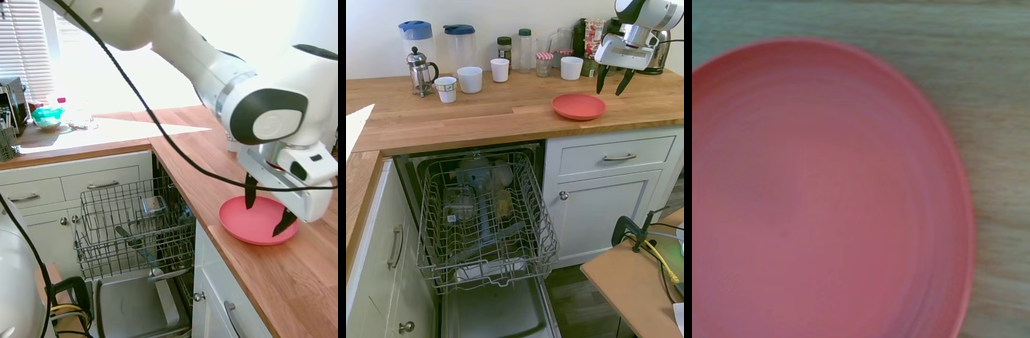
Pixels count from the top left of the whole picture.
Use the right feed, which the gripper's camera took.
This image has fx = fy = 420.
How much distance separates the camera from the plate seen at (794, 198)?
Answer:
Measured from the camera, the plate seen at (794, 198) is 23.7 centimetres away.
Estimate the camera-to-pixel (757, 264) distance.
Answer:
The distance from the camera to pixel (757, 264) is 23.8 centimetres.
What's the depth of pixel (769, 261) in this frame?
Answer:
Looking through the camera, pixel (769, 261) is about 23.7 centimetres away.
